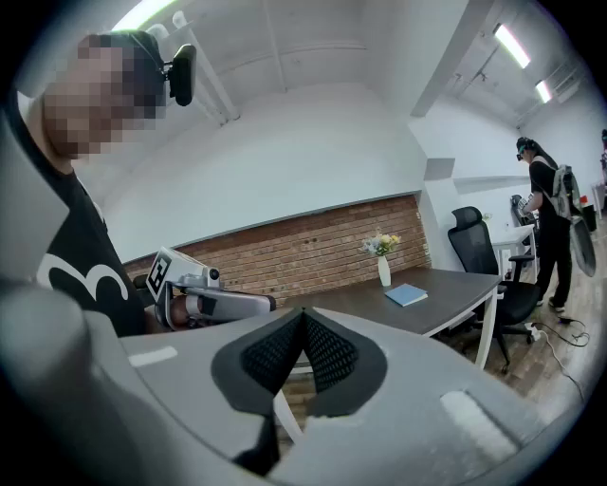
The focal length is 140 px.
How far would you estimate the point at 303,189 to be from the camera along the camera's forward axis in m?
1.15

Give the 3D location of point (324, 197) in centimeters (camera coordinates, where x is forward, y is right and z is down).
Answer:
(112.6, 17.5, -33.6)

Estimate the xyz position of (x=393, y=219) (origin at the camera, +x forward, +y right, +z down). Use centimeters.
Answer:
(118.8, 82.5, -18.2)

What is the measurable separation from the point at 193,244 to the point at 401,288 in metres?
1.88

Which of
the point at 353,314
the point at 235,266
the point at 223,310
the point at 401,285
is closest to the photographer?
the point at 223,310

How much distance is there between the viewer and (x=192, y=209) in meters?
1.24

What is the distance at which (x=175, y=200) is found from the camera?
1282 millimetres

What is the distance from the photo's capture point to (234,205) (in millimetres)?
1196

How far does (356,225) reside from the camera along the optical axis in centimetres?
121.4

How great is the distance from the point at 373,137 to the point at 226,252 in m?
1.82

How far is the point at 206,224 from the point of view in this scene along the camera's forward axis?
1.21 meters

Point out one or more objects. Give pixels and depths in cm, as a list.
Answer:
- flower vase (383, 271): 89.6 cm

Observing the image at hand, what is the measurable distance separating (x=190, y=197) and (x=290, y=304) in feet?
4.78

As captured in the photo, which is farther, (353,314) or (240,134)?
(240,134)

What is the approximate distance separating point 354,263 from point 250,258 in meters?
0.92

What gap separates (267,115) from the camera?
128.8 cm

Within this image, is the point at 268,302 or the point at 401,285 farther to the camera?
the point at 401,285

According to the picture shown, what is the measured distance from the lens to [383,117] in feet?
3.74
